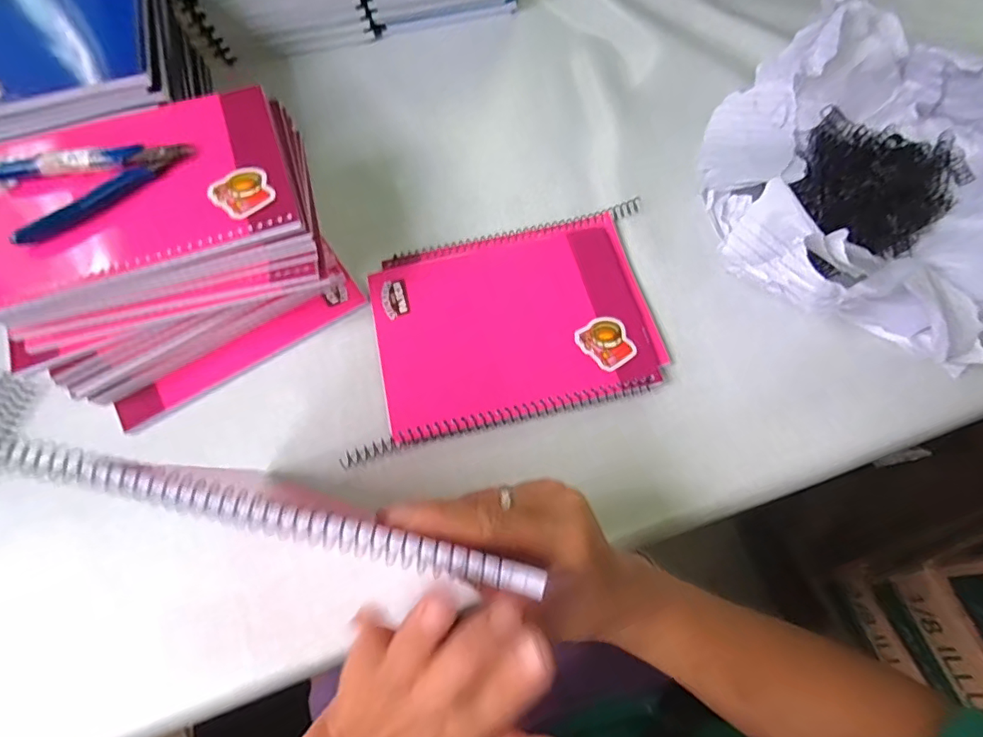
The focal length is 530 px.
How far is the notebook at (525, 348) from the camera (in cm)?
41.4
